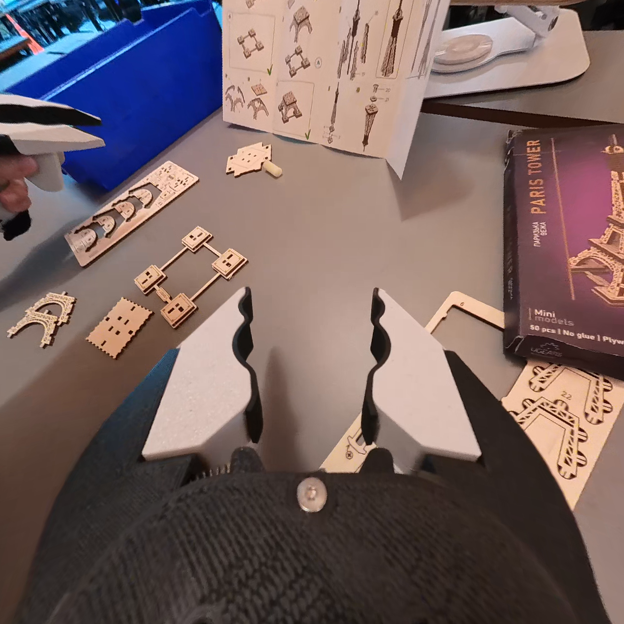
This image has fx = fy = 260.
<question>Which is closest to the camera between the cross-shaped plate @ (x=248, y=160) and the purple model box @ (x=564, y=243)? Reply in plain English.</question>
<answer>Between the cross-shaped plate @ (x=248, y=160) and the purple model box @ (x=564, y=243), the lens is nearest to the purple model box.</answer>
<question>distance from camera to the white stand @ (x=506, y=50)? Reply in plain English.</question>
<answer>Measured from the camera, the white stand @ (x=506, y=50) is 0.284 meters away.</answer>
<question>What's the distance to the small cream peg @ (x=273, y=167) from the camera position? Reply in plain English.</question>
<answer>The small cream peg @ (x=273, y=167) appears at a camera distance of 0.284 meters.</answer>
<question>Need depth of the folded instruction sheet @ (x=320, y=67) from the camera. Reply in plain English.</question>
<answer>The z-distance from the camera to the folded instruction sheet @ (x=320, y=67) is 0.265 meters.</answer>
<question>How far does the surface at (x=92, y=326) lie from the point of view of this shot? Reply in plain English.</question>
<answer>The distance from the camera to the surface at (x=92, y=326) is 0.241 meters.</answer>
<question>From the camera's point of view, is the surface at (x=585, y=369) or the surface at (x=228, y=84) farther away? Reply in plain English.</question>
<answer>Of the surface at (x=228, y=84) and the surface at (x=585, y=369), the more remote from the camera is the surface at (x=228, y=84).</answer>
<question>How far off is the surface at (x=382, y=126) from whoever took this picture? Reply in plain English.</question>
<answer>The depth at the surface at (x=382, y=126) is 0.245 meters.</answer>
